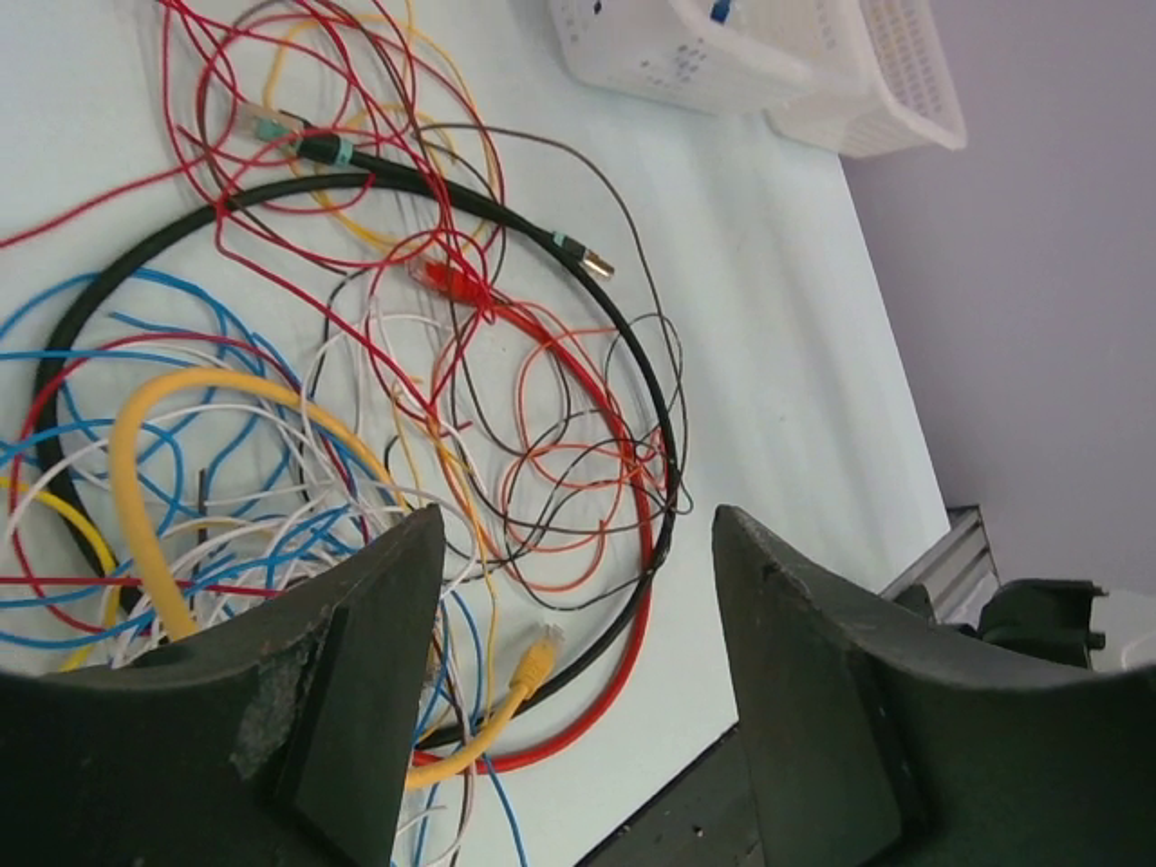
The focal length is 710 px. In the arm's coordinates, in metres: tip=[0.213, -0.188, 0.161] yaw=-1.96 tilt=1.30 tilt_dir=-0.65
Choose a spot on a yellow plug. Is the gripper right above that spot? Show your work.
Yellow plug: pixel (539, 658)
Spot straight below the gripper: (291, 585)
Offset right in the image ≈ 0.105 m
Offset up in the image ≈ -0.025 m
Image right, in the arm's axes = (cos(yaw), sin(yaw)) = (cos(-1.96), sin(-1.96)) = (-0.379, -0.925)
Image up, in the arm's axes = (-sin(yaw), cos(yaw)) = (0.925, -0.379)
Move = offset right × image right + offset up × image up = 0.105 × (-0.379, -0.925) + (-0.025) × (0.925, -0.379) = (-0.063, -0.088) m
Target = tip + move = (0.213, -0.188) + (-0.063, -0.088) = (0.150, -0.276) m
Distance to move = √((-0.063)² + (-0.088)²) = 0.108 m
Lined up (within 0.02 m)? 0.108 ≥ 0.02, so no
